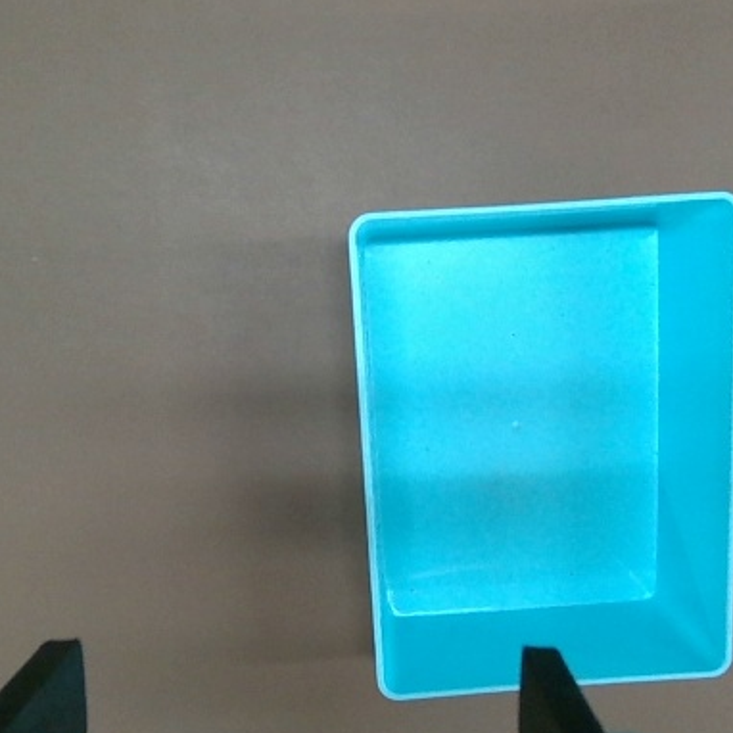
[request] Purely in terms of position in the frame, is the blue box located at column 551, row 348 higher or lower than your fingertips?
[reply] higher
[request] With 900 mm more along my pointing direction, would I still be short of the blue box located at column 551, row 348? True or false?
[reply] false
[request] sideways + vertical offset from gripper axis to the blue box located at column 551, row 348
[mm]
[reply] right: 161 and up: 48
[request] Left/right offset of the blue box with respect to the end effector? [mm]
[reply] right: 161
